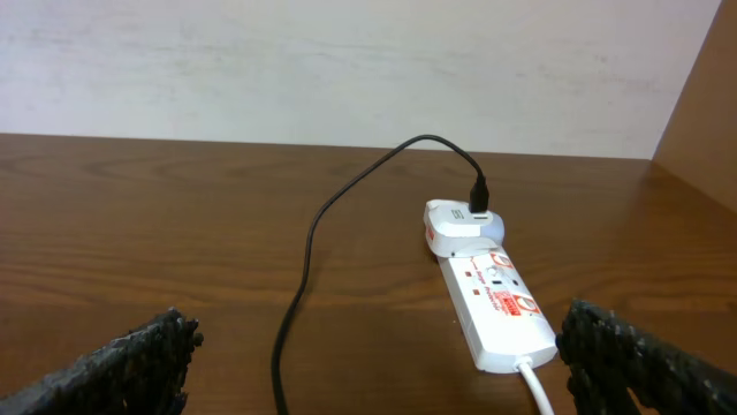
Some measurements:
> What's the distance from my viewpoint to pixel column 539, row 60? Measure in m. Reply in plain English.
Looking through the camera, pixel column 539, row 60 is about 0.560 m away.
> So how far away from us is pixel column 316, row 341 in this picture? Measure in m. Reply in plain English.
In camera coordinates, pixel column 316, row 341 has a depth of 0.288 m.
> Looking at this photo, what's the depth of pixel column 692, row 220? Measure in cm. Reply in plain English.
From the lens, pixel column 692, row 220 is about 47.9 cm away.
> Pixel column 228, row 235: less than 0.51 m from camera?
Yes
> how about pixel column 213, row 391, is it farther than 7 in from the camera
Yes
